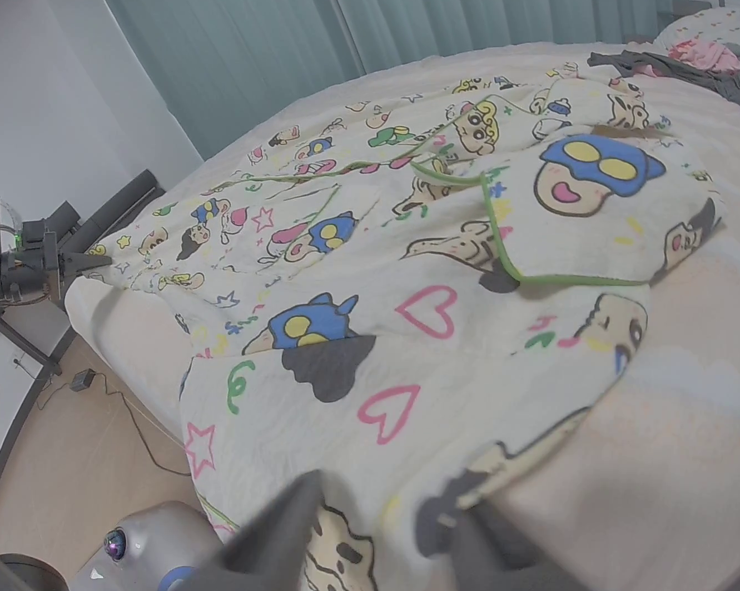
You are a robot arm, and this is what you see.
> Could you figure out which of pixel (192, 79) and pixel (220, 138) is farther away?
pixel (220, 138)
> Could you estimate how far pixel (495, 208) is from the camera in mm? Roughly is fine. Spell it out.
one hundred twelve millimetres
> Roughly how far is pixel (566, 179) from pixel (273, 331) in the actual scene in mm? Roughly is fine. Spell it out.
one hundred forty-one millimetres
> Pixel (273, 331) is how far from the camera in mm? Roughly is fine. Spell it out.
one hundred twenty-eight millimetres
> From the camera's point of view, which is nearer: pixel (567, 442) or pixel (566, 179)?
pixel (567, 442)
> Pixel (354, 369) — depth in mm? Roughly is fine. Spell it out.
one hundred millimetres
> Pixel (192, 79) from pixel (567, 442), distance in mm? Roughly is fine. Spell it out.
two thousand six hundred millimetres
